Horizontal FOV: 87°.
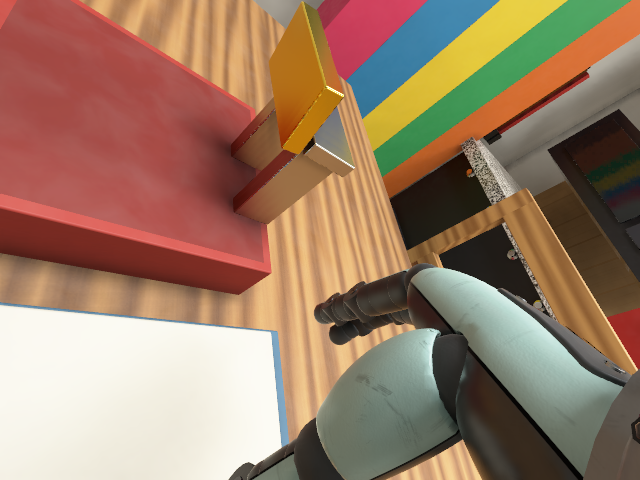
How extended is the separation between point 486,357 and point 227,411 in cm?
22.2

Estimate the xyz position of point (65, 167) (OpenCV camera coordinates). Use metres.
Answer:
(-0.188, -0.054, 0.252)

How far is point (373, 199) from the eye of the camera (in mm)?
789

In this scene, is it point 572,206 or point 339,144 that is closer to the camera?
point 339,144

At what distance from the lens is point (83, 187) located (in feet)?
0.834

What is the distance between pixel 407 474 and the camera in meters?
0.443

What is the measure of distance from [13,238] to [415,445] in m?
0.292

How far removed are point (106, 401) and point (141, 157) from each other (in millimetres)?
203

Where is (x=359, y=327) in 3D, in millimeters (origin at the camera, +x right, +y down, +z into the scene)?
(20, 45, 176)

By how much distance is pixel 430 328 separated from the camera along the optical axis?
3.22 inches

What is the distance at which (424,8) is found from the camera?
3.362 ft

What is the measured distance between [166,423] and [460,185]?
5.406 ft

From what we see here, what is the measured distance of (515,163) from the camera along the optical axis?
8.158 feet

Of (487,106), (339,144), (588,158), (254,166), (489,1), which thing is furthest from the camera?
(588,158)

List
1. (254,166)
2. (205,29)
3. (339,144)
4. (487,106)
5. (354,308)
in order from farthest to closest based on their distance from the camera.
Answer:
(487,106), (205,29), (254,166), (339,144), (354,308)

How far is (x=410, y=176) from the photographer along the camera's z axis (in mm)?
1708

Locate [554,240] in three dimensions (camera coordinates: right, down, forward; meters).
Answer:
(0.476, 0.001, 0.691)

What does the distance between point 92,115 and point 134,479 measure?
27.4 cm

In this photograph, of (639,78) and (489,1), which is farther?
(639,78)

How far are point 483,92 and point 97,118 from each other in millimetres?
1413

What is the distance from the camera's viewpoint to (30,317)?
18.7cm

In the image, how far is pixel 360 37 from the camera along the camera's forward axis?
42.04 inches

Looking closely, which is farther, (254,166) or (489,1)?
(489,1)
